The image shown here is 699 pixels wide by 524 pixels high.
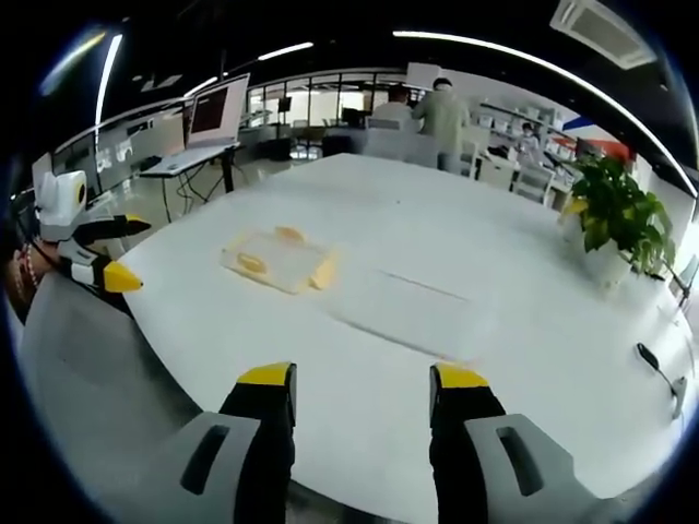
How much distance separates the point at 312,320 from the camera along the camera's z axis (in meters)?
0.268

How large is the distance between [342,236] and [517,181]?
3142 mm

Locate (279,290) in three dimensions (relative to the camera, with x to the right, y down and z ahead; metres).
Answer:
(-0.108, 0.034, 0.304)

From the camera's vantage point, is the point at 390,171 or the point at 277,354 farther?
the point at 390,171

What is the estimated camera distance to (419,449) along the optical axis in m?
0.150

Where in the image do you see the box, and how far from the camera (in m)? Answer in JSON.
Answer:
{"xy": [277, 260], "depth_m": 0.356}

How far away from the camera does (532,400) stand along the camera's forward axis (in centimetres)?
17.4

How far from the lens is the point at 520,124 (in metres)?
3.638

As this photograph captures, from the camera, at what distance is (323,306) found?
0.287 m

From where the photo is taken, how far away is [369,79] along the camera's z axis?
4001 mm

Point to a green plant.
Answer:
(617, 213)

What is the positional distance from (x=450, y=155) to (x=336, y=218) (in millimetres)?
2121

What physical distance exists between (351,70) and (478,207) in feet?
17.941

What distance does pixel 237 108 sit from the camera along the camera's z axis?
543mm

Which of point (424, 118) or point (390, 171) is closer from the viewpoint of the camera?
point (390, 171)

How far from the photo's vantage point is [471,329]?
266 mm

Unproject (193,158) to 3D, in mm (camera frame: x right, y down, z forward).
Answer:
(-472, -310, 489)

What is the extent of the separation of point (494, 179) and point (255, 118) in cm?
527.4
